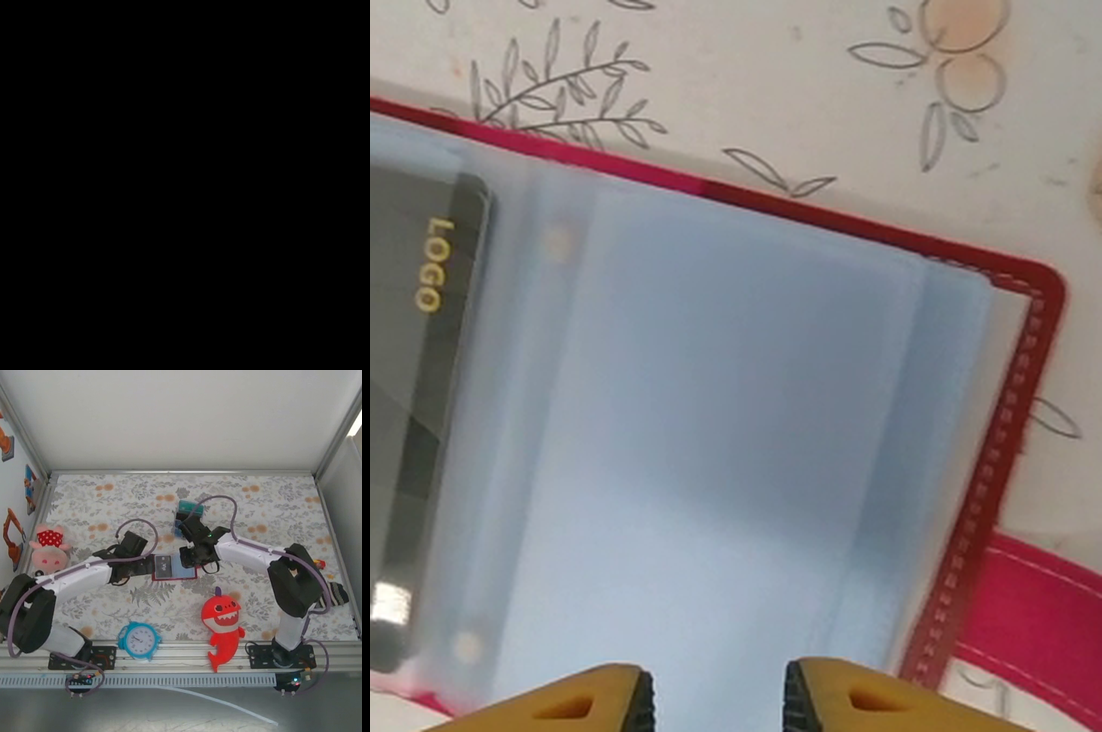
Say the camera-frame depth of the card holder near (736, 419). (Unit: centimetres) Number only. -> 14
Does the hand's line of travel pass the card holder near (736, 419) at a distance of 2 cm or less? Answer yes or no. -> yes
